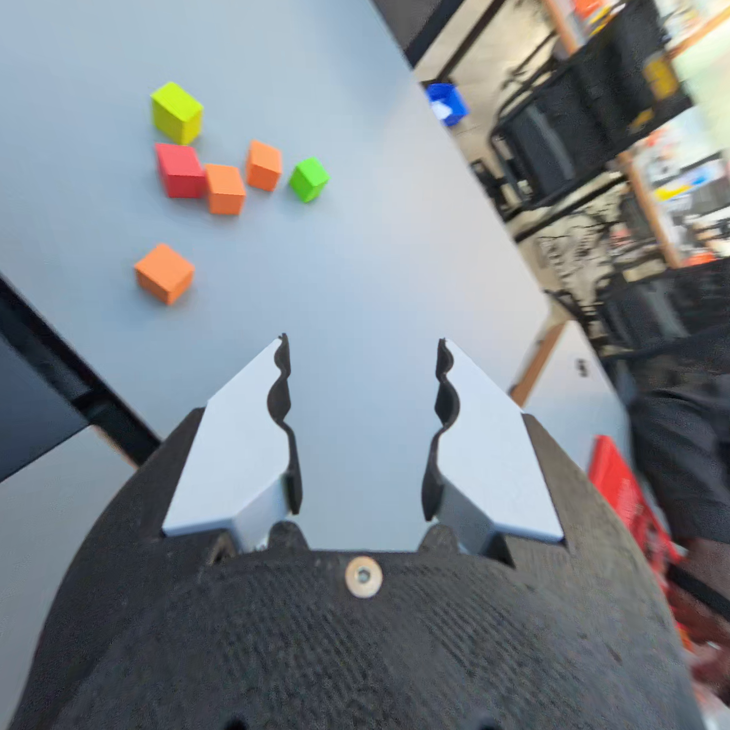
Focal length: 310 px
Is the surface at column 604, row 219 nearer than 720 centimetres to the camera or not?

Yes.

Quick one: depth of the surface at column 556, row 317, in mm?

Its depth is about 2387 millimetres.

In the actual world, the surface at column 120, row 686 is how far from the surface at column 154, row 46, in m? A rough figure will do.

Best guess: 0.42 metres.

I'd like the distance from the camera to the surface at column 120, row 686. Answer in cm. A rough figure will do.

Maybe 4 centimetres.

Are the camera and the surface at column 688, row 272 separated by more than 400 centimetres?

No.

